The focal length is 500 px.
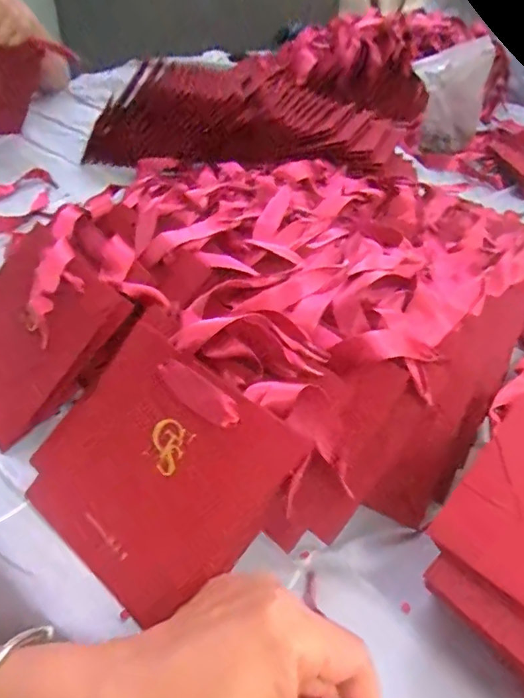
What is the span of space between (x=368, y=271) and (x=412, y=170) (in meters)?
0.43

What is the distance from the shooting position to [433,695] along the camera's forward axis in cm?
27.3

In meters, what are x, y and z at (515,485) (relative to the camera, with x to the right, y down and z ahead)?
(0.136, 0.073, 0.268)

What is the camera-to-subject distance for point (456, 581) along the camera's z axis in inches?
10.28

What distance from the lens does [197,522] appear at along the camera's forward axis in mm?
304

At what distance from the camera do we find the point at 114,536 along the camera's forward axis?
0.979 feet

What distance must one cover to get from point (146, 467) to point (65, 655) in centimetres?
10.7

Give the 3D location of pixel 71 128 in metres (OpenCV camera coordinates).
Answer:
(-0.380, -0.440, 0.982)

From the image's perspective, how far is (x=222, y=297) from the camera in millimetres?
374

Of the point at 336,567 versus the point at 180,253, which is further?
the point at 180,253

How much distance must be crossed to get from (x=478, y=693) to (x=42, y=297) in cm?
37.7

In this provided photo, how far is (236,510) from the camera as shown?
311 mm

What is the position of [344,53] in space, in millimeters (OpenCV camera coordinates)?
(144, -513, 855)

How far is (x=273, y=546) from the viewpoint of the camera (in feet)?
1.03

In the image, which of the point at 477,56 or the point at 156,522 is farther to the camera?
the point at 477,56

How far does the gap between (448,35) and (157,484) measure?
1.00m

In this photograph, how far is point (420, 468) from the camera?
0.34 metres

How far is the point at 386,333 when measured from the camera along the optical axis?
1.080 feet

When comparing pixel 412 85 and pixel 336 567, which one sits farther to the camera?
pixel 412 85

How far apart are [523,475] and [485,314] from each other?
6.23 inches

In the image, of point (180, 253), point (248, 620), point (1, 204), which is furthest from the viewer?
point (1, 204)

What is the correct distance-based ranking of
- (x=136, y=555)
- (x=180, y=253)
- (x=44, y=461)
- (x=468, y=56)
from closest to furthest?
(x=136, y=555) < (x=44, y=461) < (x=180, y=253) < (x=468, y=56)

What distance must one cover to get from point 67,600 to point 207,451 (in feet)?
0.40
